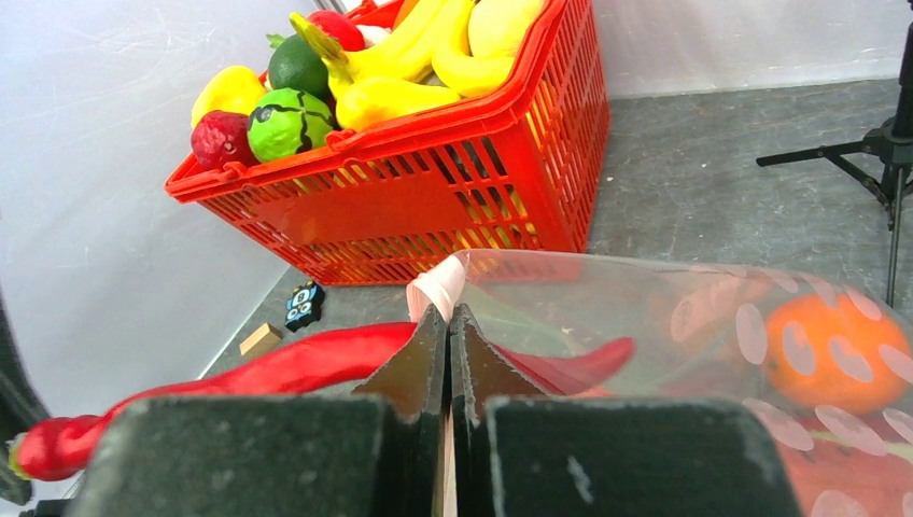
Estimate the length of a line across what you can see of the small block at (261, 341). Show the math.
Physical span ≈ 6.0 cm
Opposite edges: (242, 358), (277, 328)
Apparent span = √((277 − 242)² + (358 − 328)²) = 46 px
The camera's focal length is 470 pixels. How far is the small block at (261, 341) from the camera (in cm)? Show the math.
Depth = focal length × physical span ÷ apparent span = 470 × 6.0 ÷ 46 = 61.3 cm
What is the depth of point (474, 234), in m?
0.434
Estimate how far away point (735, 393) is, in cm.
29.7
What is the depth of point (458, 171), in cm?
36.2
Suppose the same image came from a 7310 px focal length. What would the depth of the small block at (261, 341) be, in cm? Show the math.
Depth = focal length × physical span ÷ apparent span = 7310 × 6.0 ÷ 46 = 953.5 cm
